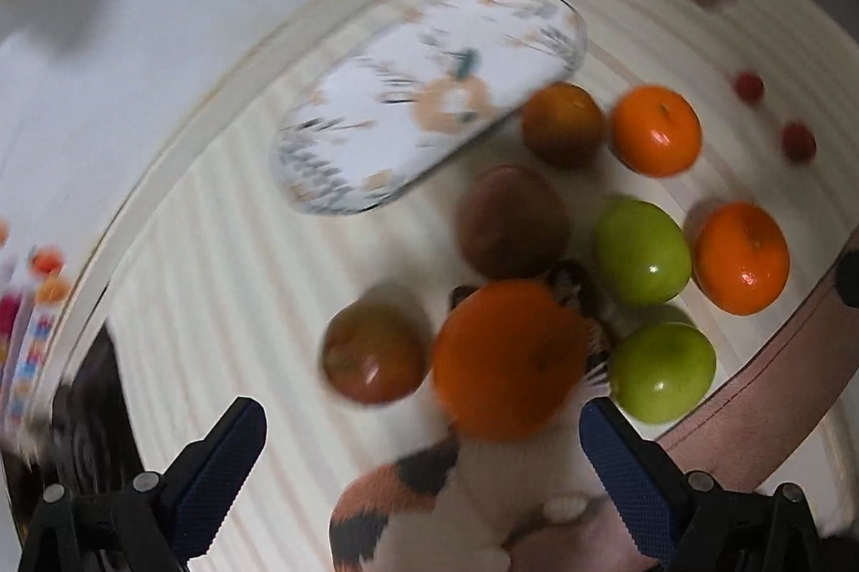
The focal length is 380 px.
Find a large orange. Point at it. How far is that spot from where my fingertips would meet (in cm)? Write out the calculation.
Where the fingertips would meet: at (419, 387), depth ≈ 13.1 cm
Large orange: at (509, 359), depth ≈ 17.1 cm
Ahead = object depth - fingertip depth = 17.1 - 13.1 = 4.0 cm
Right of the fingertips ≈ 4.1 cm
Down from the fingertips ≈ -0.2 cm
Distance = sqrt(ahead^2 + right^2 + down^2) = sqrt(4.0^2 + 4.1^2 + (-0.2)^2) = 5.7 cm
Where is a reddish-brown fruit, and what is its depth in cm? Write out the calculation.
Location: (373, 353)
Edges: (374, 301), (374, 404)
Size in pixels = 404 - 301 = 103 px
True size ≈ 6.4 cm
Distance = focal length * true size / size in pixels = 380 * 6.4 / 103 = 23.6 cm
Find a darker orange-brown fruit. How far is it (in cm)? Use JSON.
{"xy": [561, 123], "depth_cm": 20.2}
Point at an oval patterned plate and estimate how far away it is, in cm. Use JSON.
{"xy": [355, 157], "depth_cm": 30.3}
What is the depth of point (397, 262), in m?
0.280
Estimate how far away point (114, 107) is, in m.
0.283
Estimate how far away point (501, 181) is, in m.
0.210
